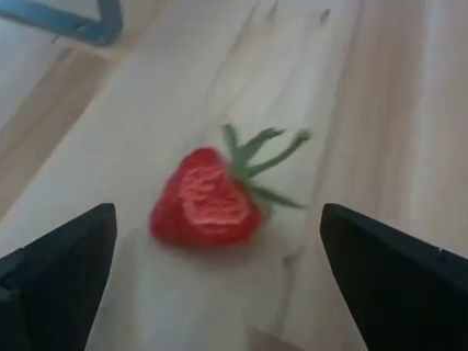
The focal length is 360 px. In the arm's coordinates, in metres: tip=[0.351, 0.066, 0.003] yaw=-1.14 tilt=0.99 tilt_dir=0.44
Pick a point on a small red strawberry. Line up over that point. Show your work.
Small red strawberry: at (207, 200)
Spot straight below the gripper: (225, 218)
Error right in the picture ≈ -0.006 m
Error up in the picture ≈ 0.004 m
Picture right, in the arm's axes = (cos(yaw), sin(yaw)) = (cos(-1.14), sin(-1.14)) = (0.418, -0.909)
Picture up, in the arm's axes = (-sin(yaw), cos(yaw)) = (0.909, 0.418)
Move = error right * picture right + error up * picture up = -0.006 * (0.418, -0.909) + 0.004 * (0.909, 0.418) = (0.001, 0.007) m
Goal = tip + move = (0.351, 0.066) + (0.001, 0.007) = (0.352, 0.073) m
Distance to move = sqrt(0.001^2 + 0.007^2) = 0.007 m
Lined up before the move (within 0.02 m)? 0.007 < 0.02, so yes
